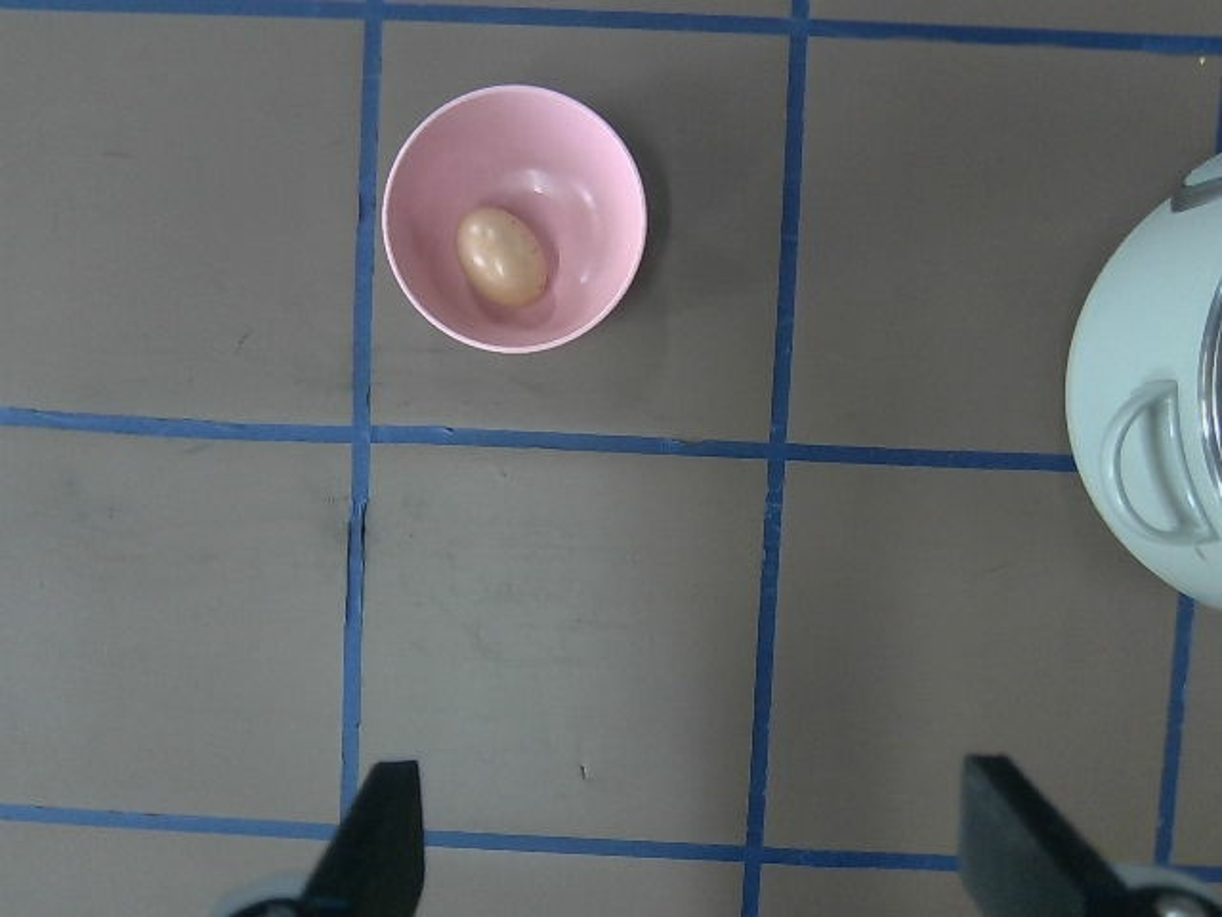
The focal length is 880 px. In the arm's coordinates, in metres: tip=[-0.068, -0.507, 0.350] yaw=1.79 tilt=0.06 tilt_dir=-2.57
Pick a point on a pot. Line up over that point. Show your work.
Pot: pixel (1142, 381)
Spot straight below the gripper: (651, 533)
Gap right in the picture ≈ 0.227 m
Gap up in the picture ≈ 0.082 m
Picture right, in the arm's axes = (cos(yaw), sin(yaw)) = (cos(1.79), sin(1.79)) = (-0.217, 0.976)
Picture up, in the arm's axes = (-sin(yaw), cos(yaw)) = (-0.976, -0.217)
Move = gap right × picture right + gap up × picture up = 0.227 × (-0.217, 0.976) + 0.082 × (-0.976, -0.217) = (-0.129, 0.204) m
New position = tip + move = (-0.068, -0.507) + (-0.129, 0.204) = (-0.197, -0.303) m
Length of the move = √((-0.129)² + 0.204²) = 0.241 m
Already lined up (within 0.02 m)? 0.241 ≥ 0.02, so no
